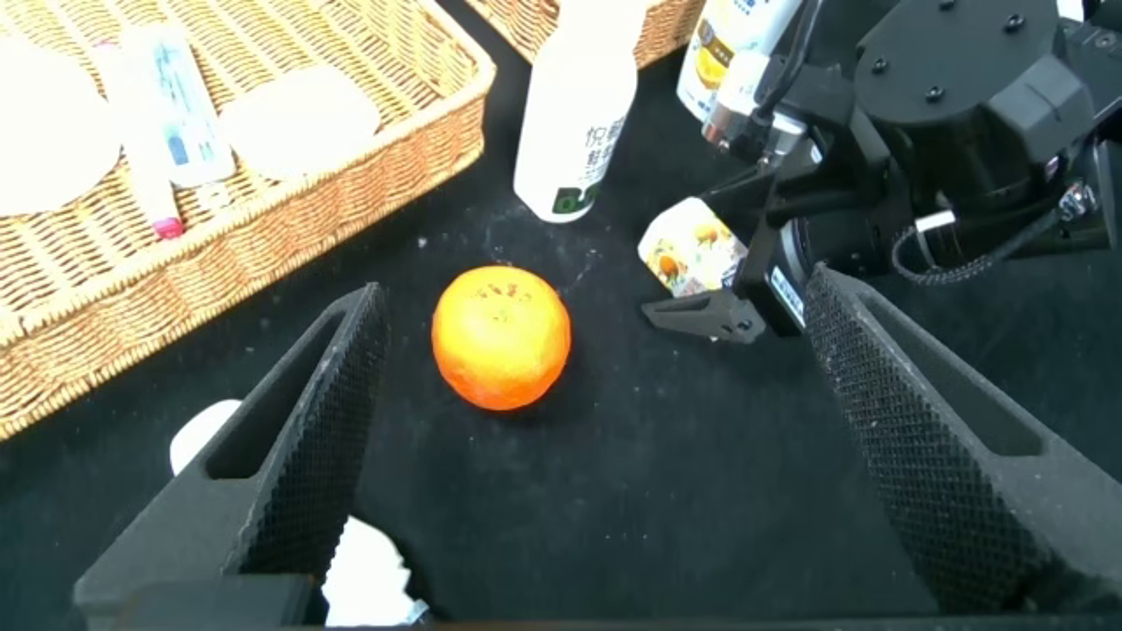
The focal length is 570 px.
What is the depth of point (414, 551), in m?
0.281
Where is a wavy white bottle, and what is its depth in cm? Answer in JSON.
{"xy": [582, 77], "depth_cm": 29.3}
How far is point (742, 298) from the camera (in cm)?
29.5
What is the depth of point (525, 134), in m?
0.345
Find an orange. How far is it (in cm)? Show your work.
Pixel: (500, 321)
Endpoints: (501, 267), (501, 409)
Size in the image = 409 - 267 = 142 px
Actual size ~ 7.2 cm
Distance = focal length * actual size / size in the image = 570 * 7.2 / 142 = 28.9 cm
